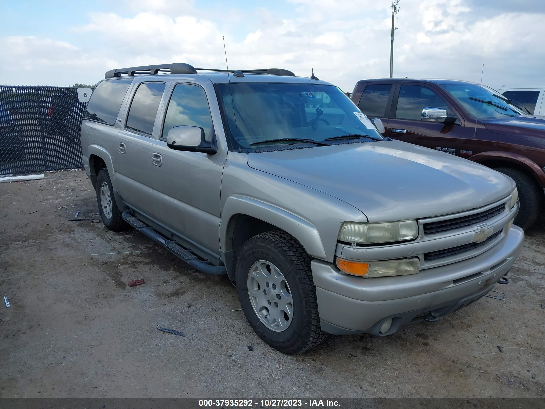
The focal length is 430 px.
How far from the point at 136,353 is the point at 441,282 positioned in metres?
2.10

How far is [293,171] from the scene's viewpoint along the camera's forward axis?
2795mm

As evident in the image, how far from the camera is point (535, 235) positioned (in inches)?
218

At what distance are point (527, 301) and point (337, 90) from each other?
8.58 ft

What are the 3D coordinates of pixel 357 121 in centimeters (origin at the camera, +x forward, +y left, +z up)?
(396, -79, 77)

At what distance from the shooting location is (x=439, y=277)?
8.11 ft

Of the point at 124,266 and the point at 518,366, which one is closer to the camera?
the point at 518,366

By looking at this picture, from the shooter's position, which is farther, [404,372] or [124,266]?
[124,266]

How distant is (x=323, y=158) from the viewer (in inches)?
120

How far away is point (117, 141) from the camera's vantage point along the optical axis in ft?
15.8

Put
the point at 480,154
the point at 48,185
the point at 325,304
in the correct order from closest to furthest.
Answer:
the point at 325,304
the point at 480,154
the point at 48,185

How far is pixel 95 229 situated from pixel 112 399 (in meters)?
3.76

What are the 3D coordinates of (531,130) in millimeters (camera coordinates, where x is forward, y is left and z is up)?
(5137, -3130, 894)

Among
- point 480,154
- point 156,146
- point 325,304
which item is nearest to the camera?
point 325,304

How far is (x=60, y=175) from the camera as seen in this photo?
33.4 feet

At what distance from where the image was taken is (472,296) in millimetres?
2719

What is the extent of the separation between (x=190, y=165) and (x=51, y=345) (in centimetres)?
169

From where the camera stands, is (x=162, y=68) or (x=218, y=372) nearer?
(x=218, y=372)

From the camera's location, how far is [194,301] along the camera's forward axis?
3.79 metres

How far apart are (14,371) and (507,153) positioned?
547 cm

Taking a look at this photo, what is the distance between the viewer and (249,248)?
2971mm

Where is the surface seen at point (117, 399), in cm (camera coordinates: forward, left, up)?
(256, 93, -117)

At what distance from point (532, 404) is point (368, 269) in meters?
1.32
